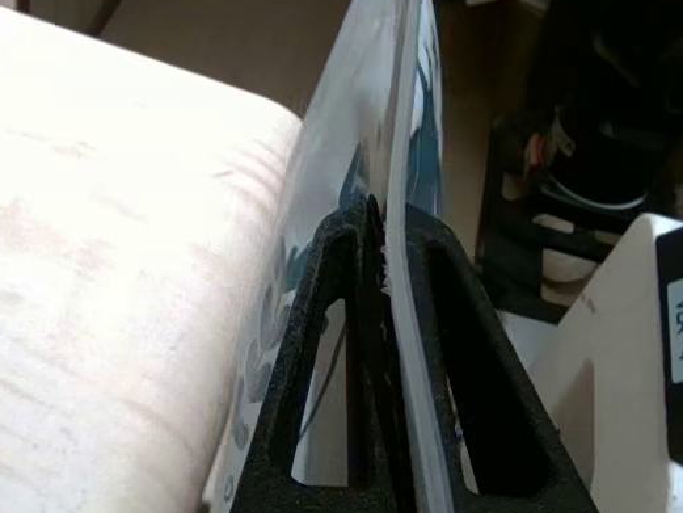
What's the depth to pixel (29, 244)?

391 mm

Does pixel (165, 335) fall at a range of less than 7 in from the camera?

nope

